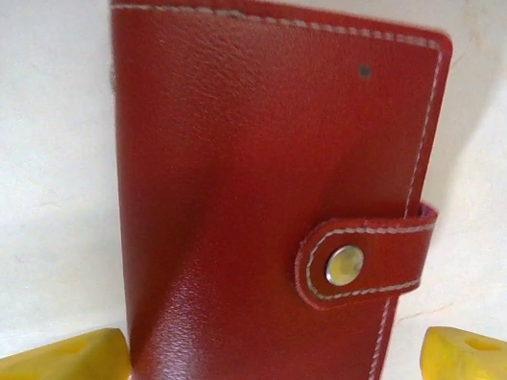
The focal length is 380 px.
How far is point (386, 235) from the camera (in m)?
0.089
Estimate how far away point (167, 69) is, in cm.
6.8
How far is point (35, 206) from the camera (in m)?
0.094
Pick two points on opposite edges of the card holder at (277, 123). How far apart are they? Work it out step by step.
True span ≈ 7.6 cm
Edge pixels: (121, 213), (435, 213)
Apparent span = 435 - 121 = 314 px
